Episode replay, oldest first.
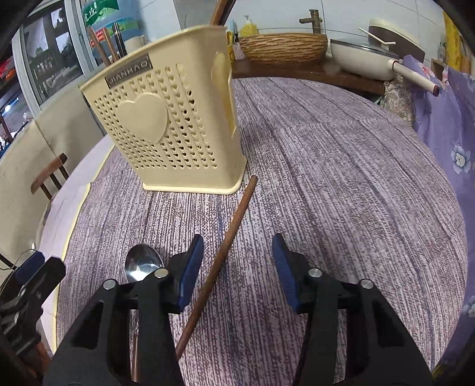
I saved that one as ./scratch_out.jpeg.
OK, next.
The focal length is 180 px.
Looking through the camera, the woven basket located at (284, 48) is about 48 cm away.
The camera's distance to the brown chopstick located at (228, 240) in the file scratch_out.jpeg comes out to 15 cm.
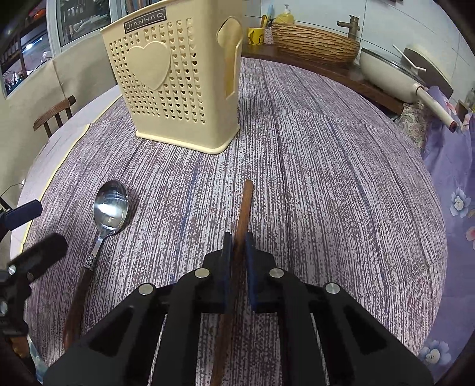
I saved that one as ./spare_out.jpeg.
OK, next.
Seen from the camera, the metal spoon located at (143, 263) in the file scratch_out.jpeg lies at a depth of 13 cm.
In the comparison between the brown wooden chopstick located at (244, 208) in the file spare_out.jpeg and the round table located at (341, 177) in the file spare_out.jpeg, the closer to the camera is the brown wooden chopstick.
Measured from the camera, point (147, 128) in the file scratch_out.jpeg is 14 cm away.
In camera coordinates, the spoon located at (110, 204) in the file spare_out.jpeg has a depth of 13 cm.
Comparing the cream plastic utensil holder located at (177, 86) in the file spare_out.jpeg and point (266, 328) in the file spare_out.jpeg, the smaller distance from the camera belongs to point (266, 328) in the file spare_out.jpeg.
